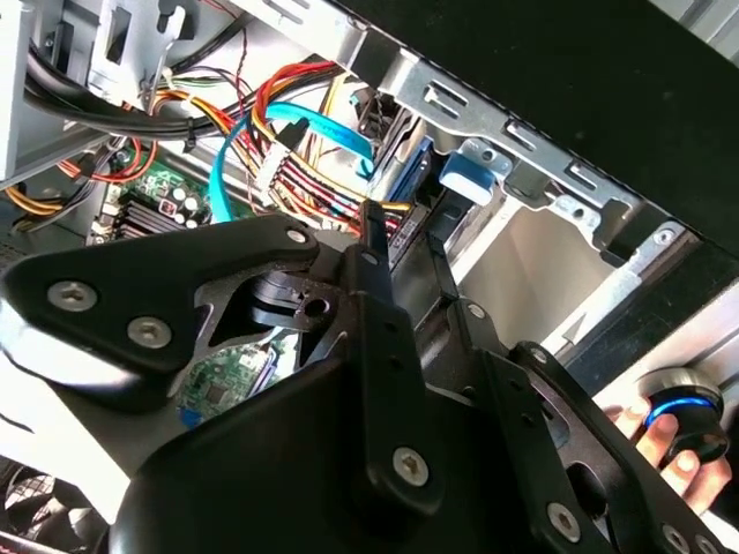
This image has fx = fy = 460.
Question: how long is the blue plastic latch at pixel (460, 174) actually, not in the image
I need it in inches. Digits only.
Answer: 0.7

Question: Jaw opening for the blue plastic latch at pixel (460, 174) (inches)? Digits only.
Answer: 0.4

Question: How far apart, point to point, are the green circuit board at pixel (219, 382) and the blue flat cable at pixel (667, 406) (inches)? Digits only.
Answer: 14.7

